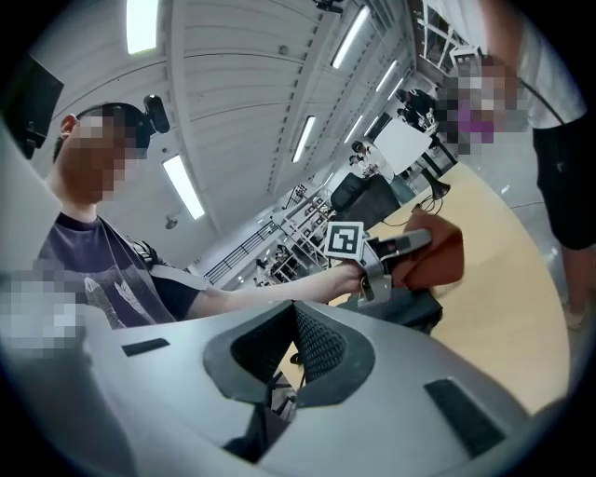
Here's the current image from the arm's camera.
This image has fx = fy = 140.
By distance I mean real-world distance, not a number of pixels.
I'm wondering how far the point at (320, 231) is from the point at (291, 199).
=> 134 centimeters
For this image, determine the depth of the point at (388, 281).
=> 20 centimeters
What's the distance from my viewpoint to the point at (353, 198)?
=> 104 centimeters
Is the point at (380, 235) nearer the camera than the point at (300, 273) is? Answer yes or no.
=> yes
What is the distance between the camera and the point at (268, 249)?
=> 392 centimeters
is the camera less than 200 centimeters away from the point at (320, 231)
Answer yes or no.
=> no
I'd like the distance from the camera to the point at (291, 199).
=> 425 centimeters
